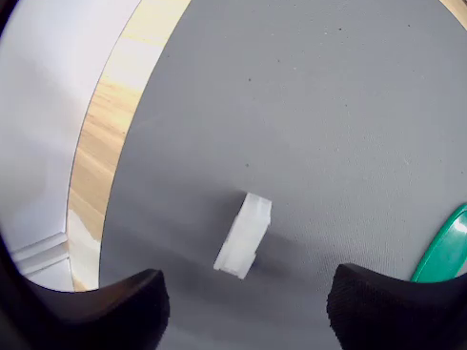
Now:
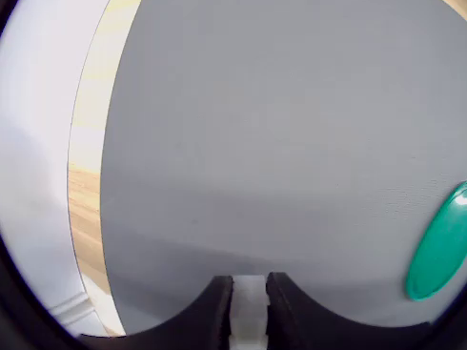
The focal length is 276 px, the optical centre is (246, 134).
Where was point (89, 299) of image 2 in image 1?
[66, 243]
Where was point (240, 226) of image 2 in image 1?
[289, 174]
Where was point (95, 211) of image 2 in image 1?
[120, 133]
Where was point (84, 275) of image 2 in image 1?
[72, 211]
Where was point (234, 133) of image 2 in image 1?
[306, 82]
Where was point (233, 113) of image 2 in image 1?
[308, 64]
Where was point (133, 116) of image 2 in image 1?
[203, 41]
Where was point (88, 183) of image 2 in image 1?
[121, 100]
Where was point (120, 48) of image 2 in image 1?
out of view
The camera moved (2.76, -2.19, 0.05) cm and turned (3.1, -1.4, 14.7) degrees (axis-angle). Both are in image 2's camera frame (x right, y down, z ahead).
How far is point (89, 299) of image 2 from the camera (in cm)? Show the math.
Match in image 1: (66, 243)
Lens distortion: too large to triangulate
Depth ~ 11.4 cm
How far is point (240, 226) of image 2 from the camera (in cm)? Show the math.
Match in image 1: (289, 174)
Lens distortion: too large to triangulate
Depth ~ 11.0 cm
